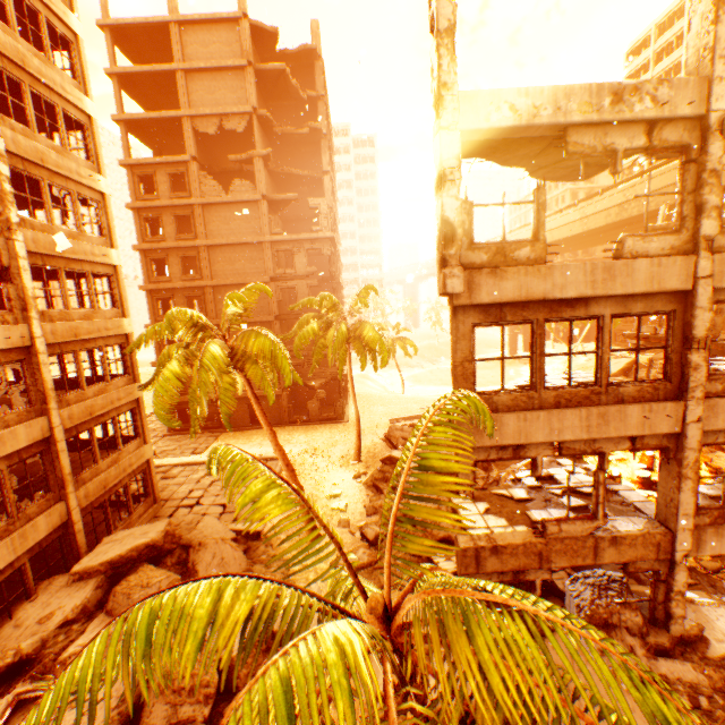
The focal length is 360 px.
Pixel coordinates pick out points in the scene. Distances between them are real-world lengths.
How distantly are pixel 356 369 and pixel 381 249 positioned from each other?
30811 mm

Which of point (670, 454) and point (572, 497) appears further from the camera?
point (572, 497)

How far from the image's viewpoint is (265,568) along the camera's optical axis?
1310 cm

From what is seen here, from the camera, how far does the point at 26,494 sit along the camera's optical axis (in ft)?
43.1

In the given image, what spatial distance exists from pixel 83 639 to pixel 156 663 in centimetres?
907

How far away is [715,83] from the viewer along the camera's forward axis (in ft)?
21.8

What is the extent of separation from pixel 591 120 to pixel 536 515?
865cm

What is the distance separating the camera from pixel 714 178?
693cm

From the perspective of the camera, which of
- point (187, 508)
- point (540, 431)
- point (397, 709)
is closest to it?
point (397, 709)

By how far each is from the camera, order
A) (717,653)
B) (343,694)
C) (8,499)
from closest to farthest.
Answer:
(343,694) < (717,653) < (8,499)

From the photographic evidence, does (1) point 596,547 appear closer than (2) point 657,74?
Yes

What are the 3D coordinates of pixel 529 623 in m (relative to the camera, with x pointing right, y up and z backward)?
(1.04, -1.62, -2.25)

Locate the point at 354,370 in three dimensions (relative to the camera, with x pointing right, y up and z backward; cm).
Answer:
(-129, -129, -5516)

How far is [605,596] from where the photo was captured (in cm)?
887

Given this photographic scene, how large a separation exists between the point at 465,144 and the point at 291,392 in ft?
96.0

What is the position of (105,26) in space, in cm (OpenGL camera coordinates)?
(-1846, 2416, -2608)

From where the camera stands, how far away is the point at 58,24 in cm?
1372

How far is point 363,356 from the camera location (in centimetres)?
2248

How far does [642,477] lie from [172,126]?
3783 cm

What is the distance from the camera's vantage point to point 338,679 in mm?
2070

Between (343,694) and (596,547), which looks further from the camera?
(596,547)

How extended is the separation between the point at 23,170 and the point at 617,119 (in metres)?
16.7

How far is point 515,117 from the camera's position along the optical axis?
671 cm
